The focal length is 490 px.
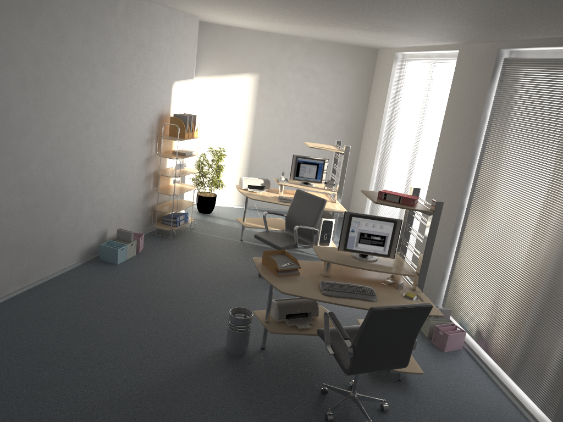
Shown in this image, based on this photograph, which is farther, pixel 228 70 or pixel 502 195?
pixel 228 70

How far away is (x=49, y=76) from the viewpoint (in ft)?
15.1

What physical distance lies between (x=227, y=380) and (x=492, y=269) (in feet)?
9.01

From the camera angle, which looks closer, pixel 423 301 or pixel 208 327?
pixel 423 301

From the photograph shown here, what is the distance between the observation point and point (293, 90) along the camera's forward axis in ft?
27.0

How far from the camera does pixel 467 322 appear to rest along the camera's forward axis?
16.7 ft

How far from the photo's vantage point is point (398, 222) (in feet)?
14.3

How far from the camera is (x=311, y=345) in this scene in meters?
4.60

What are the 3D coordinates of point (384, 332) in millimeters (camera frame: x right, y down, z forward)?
(696, 823, 3309)

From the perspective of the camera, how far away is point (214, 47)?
7851 millimetres

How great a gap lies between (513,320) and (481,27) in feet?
8.40

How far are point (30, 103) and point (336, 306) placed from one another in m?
3.70

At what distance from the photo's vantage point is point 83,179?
535 cm

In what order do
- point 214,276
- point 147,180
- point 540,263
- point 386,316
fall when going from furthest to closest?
point 147,180, point 214,276, point 540,263, point 386,316

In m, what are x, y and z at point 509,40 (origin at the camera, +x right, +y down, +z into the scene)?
(2.14, -1.61, 4.59)

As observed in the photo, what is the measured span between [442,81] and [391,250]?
9.83 ft

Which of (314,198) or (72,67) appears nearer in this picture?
(72,67)

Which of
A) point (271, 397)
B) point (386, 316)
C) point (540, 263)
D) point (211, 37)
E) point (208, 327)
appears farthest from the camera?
point (211, 37)

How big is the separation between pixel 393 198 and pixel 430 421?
5.92 feet

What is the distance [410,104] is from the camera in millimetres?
7235

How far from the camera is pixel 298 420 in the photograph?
141 inches

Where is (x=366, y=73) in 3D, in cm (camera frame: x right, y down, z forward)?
(145, -235, 834)

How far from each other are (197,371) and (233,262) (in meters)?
2.36
